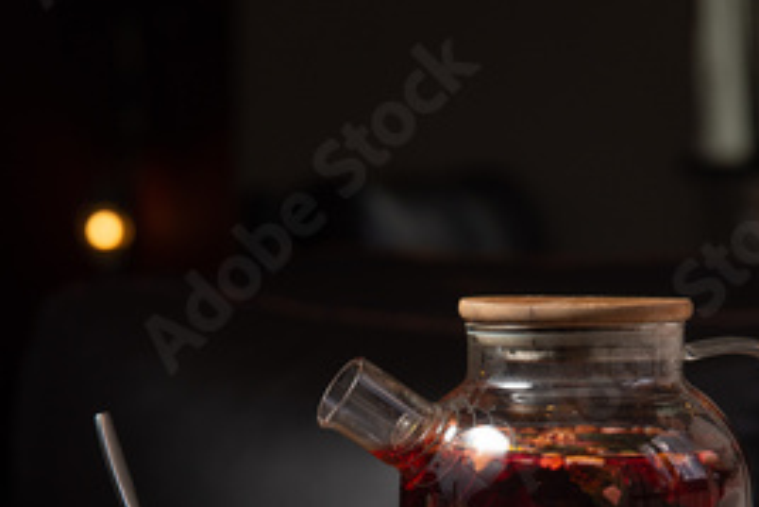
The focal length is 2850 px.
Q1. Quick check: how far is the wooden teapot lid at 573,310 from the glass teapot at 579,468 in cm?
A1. 6 cm

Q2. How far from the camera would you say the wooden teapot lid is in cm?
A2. 108 cm

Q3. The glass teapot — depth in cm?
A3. 108 cm

